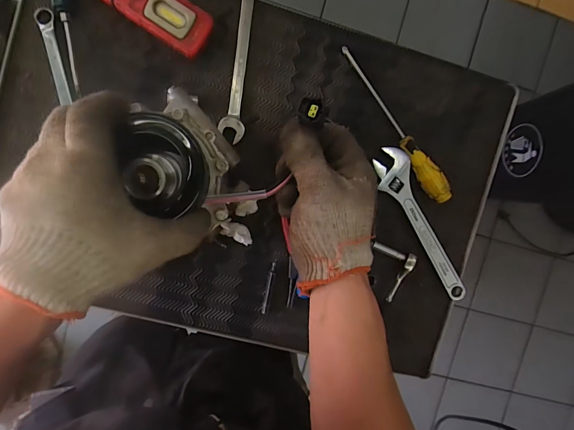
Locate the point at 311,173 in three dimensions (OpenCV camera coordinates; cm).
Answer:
(2.0, -3.4, 28.5)

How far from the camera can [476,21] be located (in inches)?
52.87

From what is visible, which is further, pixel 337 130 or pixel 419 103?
pixel 419 103

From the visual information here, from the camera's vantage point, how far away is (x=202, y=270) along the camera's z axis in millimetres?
484

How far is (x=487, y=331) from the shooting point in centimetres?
153.0

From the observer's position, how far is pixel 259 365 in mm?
449

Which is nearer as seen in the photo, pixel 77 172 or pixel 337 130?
pixel 77 172

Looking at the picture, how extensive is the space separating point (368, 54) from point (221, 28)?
0.659ft

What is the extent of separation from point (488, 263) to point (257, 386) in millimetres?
1401

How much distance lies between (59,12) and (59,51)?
1.71 inches

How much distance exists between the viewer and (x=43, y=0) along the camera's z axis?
425 mm

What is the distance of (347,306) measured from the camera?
0.966 ft

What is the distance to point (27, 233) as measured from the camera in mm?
215

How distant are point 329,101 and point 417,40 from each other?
1177 mm

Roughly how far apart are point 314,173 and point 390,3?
134.5cm

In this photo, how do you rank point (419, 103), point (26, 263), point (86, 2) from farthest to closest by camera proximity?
point (419, 103)
point (86, 2)
point (26, 263)

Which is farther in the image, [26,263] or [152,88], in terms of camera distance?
[152,88]

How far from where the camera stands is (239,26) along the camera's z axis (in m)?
0.464

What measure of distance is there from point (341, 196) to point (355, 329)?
11.3 cm

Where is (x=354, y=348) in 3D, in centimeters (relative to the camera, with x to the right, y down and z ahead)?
(5.7, 11.4, 29.7)

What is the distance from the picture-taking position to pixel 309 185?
0.936 feet

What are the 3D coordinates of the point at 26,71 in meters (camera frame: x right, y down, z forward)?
(-0.326, -0.180, 0.432)

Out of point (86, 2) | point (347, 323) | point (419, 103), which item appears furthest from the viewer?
point (419, 103)
